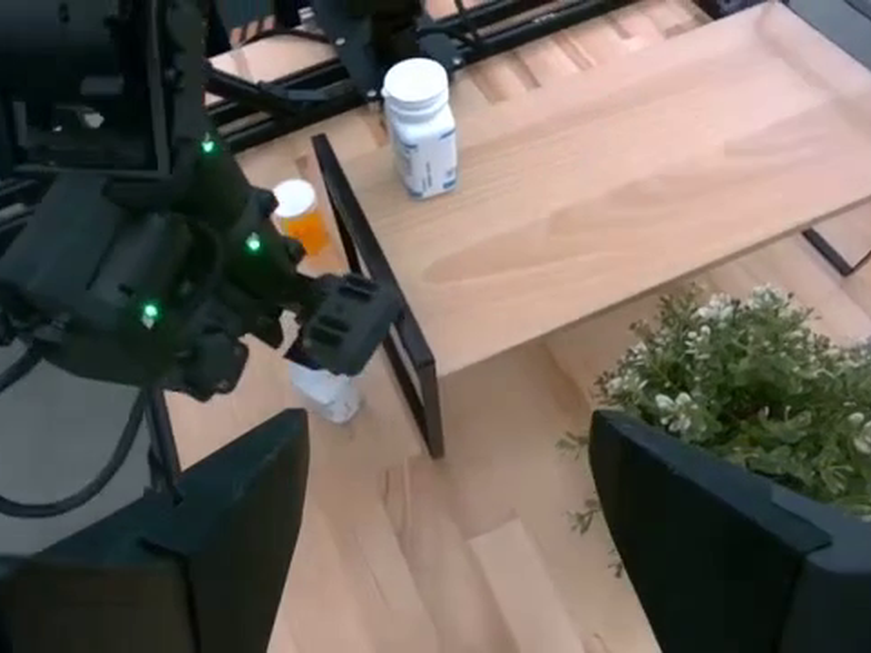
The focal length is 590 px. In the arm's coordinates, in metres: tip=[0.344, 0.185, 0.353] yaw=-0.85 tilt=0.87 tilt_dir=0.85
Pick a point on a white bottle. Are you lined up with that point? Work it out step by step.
White bottle: pixel (418, 115)
Spot straight below the gripper: (489, 594)
Error right in the picture ≈ -0.022 m
Error up in the picture ≈ 0.256 m
Picture right, in the arm's axes = (cos(yaw), sin(yaw)) = (cos(-0.85), sin(-0.85)) = (0.660, -0.751)
Picture up, in the arm's axes = (-sin(yaw), cos(yaw)) = (0.751, 0.660)
Move = error right · picture right + error up · picture up = -0.022 · (0.660, -0.751) + 0.256 · (0.751, 0.660) = (0.178, 0.185) m
Target = tip + move = (0.344, 0.185) + (0.178, 0.185) = (0.522, 0.370) m
Distance to move = √(0.178² + 0.185²) = 0.257 m
Lined up (within 0.02 m)? 0.257 ≥ 0.02, so no
